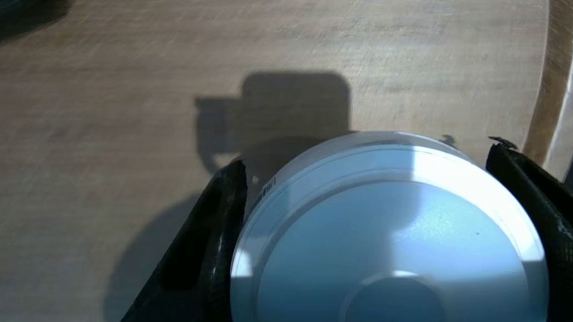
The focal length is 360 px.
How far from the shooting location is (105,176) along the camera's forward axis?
0.173 metres

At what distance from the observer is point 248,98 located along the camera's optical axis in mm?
158

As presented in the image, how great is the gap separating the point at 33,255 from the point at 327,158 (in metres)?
0.181

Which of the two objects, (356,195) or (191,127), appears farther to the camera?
(191,127)

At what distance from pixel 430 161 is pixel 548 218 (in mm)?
30

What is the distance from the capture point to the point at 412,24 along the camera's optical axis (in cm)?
14.6

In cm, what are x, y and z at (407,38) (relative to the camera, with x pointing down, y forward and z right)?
(-5.1, 14.7, 5.1)

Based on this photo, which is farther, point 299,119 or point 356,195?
point 299,119

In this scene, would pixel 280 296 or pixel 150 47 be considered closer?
pixel 280 296

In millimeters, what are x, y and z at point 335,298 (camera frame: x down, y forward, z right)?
(27, 70, 10)

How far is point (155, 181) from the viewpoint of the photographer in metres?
0.172

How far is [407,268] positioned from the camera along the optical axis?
67mm

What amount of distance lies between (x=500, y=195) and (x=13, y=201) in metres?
0.205

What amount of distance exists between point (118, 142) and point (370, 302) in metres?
0.142

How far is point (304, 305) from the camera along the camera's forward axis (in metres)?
0.071

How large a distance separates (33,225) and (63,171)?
33mm

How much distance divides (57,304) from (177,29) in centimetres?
15.0

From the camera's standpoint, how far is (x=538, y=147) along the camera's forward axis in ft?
0.468

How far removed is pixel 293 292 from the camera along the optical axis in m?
0.071

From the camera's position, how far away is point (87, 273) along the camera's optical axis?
18.3 cm

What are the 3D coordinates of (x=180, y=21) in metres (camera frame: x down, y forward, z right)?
(-0.060, 0.156, -0.045)
